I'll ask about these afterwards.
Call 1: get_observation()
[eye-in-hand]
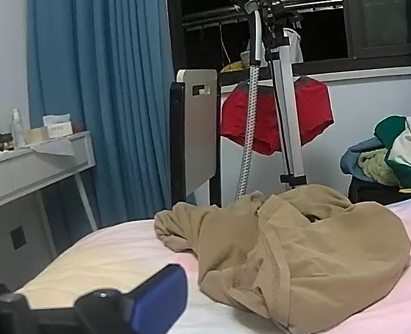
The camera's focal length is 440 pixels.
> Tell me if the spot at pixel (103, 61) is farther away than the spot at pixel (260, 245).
Yes.
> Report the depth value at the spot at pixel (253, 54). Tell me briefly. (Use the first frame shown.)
It's roughly 4.3 ft from the lens.
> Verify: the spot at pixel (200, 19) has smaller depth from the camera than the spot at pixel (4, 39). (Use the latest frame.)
No.
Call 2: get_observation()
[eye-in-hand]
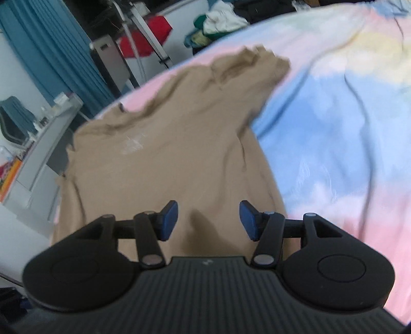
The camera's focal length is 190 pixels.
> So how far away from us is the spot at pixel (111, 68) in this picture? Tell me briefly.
That's 3.0 ft.
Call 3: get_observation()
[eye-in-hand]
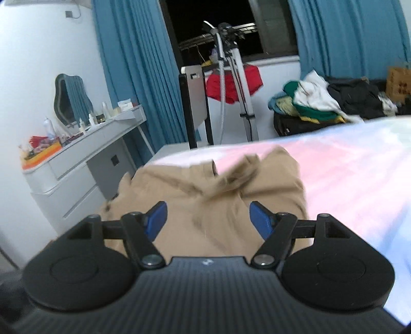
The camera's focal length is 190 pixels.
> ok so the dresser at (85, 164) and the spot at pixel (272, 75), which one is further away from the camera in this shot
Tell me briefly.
The spot at pixel (272, 75), by depth.
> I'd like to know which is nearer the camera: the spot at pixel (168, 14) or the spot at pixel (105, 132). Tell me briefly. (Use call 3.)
The spot at pixel (105, 132) is in front.
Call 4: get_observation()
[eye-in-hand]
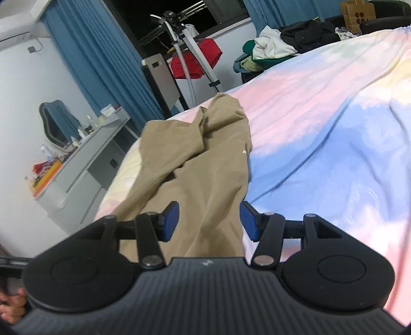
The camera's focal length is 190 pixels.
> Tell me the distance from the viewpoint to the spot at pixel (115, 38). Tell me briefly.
Estimated at 4.5 ft.
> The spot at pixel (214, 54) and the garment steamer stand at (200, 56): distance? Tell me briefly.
I get 0.8 ft.
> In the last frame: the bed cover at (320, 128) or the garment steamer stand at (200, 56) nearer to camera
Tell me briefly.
The bed cover, it seems.
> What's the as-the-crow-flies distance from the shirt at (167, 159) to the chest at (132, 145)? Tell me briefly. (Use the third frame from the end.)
It's about 0.4 ft.
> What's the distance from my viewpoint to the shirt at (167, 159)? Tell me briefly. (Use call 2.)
1.0 ft.
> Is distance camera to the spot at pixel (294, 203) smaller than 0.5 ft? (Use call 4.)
No.
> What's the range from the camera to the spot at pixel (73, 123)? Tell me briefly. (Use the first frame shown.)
6.7 ft from the camera.
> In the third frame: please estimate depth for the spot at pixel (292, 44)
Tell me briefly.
That's 4.5 ft.
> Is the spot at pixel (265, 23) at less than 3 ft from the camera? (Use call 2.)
Yes.
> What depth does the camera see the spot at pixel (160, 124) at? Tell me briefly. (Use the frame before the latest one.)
Its depth is about 5.8 ft.
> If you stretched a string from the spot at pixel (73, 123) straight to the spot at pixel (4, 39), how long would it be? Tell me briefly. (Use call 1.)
~1.8 ft
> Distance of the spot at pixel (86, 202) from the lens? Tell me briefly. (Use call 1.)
About 6.4 ft from the camera.
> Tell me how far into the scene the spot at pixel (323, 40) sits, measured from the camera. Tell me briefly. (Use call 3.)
Roughly 3.6 ft.
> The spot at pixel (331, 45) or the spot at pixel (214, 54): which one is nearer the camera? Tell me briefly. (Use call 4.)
The closer one is the spot at pixel (331, 45).
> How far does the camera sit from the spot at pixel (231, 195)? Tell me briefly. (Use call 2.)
It's 0.7 ft away.
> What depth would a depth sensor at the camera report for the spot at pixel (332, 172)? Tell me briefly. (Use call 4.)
Somewhere near 0.7 ft.
